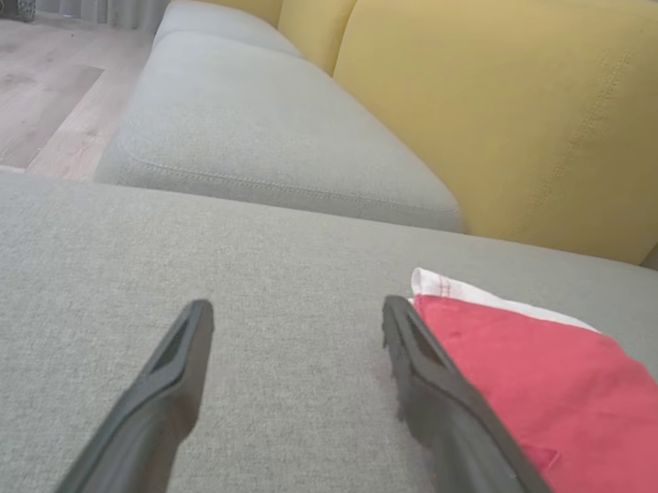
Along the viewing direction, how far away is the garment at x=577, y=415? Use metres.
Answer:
0.209
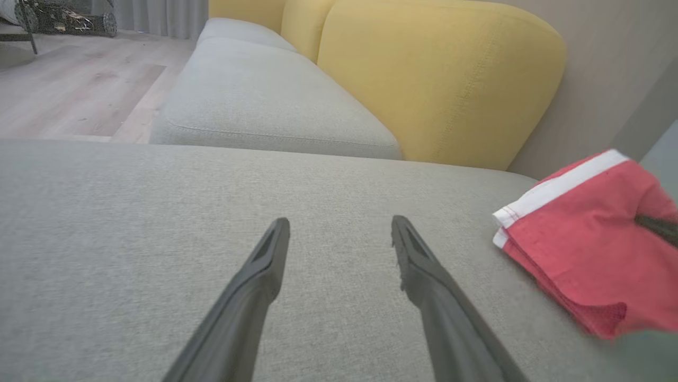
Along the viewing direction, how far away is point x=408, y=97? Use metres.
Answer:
0.701
